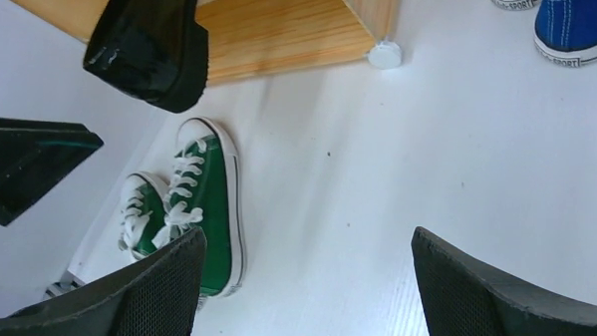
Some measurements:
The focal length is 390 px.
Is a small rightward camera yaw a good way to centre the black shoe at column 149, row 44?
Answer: no
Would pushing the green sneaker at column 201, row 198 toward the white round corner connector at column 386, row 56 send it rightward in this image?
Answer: yes
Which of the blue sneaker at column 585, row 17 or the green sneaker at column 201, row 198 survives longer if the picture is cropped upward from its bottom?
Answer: the blue sneaker
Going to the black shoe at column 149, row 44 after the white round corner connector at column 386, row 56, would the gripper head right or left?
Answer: left
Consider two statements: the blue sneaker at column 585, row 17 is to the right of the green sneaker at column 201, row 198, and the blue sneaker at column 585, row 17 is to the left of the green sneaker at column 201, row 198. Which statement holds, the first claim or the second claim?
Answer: the first claim
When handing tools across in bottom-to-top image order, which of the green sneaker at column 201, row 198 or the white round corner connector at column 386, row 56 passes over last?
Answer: the white round corner connector
